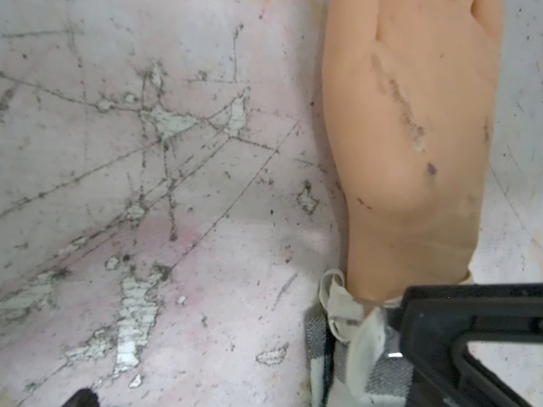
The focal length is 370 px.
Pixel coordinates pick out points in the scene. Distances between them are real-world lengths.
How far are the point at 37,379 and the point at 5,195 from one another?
0.179ft

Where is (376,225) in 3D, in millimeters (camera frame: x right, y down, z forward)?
(38, 7, 140)

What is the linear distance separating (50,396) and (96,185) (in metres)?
0.064

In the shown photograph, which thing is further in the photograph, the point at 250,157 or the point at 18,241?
the point at 250,157

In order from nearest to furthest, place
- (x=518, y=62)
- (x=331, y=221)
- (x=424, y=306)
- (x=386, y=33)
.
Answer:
1. (x=424, y=306)
2. (x=386, y=33)
3. (x=331, y=221)
4. (x=518, y=62)

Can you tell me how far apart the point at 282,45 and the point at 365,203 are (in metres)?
0.065

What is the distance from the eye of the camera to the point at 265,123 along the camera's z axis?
0.146 m

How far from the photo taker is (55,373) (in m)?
0.116

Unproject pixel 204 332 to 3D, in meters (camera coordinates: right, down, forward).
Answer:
(-0.026, 0.045, 0.141)

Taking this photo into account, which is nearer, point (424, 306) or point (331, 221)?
point (424, 306)

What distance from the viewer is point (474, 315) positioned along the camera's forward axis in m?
0.104

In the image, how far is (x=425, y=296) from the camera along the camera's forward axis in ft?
0.379

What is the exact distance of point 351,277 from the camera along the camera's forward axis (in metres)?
0.156

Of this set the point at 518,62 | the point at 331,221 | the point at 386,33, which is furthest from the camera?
the point at 518,62

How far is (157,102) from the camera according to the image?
0.124 metres

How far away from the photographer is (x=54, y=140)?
109mm

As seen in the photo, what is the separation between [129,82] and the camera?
118mm

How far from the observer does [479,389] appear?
0.102 m

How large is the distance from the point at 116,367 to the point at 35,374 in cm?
2.4

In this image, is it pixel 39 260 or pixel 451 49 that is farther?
pixel 451 49

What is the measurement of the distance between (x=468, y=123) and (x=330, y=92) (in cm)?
5.7

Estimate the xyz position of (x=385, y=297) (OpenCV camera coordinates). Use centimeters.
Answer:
(4.3, 3.4, 14.6)

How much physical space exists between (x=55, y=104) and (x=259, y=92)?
70mm
